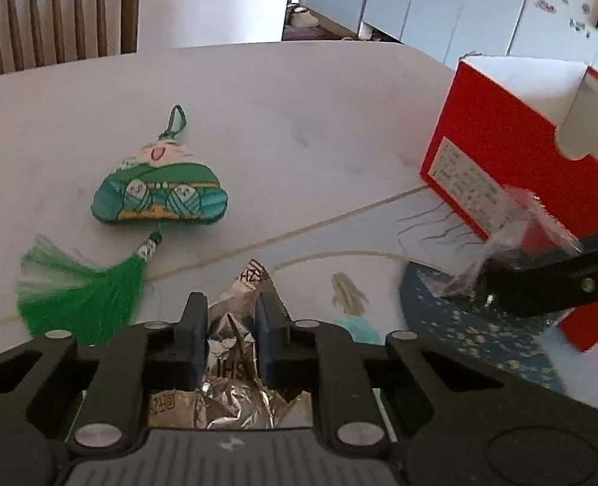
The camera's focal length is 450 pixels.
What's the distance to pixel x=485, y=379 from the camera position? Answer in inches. 3 inches
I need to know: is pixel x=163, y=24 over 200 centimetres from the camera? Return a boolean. false
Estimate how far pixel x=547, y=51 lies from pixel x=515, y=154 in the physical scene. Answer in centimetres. 192 centimetres
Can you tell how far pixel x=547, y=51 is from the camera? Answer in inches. 67 inches
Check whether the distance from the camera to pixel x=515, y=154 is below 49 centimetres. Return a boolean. true
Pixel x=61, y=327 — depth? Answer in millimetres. 206 millimetres
